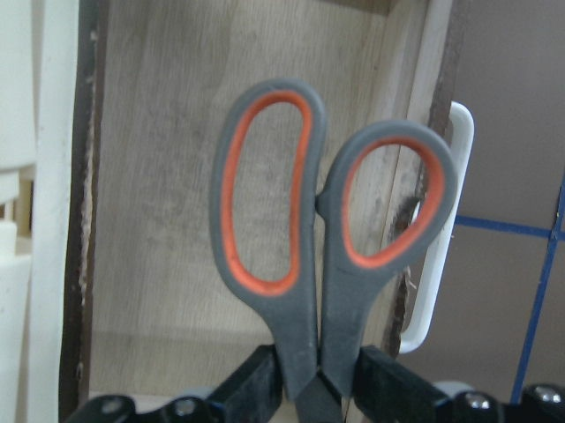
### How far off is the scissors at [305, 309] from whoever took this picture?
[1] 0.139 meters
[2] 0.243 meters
[1] 0.139 meters

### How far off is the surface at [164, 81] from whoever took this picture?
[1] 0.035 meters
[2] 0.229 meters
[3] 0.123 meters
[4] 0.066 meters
[2] 0.229 meters

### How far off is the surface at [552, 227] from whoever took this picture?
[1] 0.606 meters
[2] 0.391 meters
[2] 0.391 meters

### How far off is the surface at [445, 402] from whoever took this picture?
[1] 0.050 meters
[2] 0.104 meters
[2] 0.104 meters

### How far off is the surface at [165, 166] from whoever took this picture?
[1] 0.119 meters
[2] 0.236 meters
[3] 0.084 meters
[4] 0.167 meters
[2] 0.236 meters

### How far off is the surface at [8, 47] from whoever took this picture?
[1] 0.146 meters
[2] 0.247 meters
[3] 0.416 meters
[1] 0.146 meters

